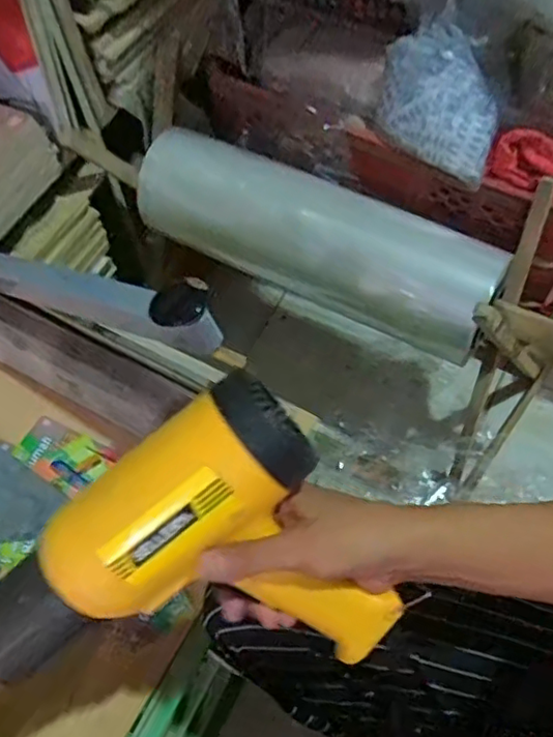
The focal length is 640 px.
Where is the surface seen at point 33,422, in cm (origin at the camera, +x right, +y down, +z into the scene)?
(-25.5, 6.0, 69.6)

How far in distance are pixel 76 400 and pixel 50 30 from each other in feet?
1.272

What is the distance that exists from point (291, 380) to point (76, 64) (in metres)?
0.516

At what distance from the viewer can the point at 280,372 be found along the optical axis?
3.501 feet

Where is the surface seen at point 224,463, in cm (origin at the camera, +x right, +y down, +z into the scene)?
(-2.6, 4.8, 32.0)

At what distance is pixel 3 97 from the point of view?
0.784 m

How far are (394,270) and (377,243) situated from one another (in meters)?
0.037

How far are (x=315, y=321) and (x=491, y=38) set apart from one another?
1.508 ft

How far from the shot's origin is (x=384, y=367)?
3.465 feet

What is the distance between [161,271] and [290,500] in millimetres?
716

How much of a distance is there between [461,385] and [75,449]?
61.0 centimetres

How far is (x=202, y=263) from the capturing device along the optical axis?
1.011 m

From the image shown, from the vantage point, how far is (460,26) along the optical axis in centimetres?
81.5

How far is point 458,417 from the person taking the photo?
101.2 centimetres

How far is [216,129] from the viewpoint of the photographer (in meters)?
1.028

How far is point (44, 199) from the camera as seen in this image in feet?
2.769

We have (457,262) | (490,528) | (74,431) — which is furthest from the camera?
(457,262)

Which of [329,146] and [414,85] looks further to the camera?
[329,146]

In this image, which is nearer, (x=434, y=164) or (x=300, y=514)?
(x=300, y=514)

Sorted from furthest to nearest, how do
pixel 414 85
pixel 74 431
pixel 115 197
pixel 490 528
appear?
pixel 115 197, pixel 414 85, pixel 74 431, pixel 490 528

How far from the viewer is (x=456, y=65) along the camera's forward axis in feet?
2.622

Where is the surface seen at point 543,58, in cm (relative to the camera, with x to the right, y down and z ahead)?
(31.6, -36.2, 79.1)

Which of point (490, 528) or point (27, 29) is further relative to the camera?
point (27, 29)
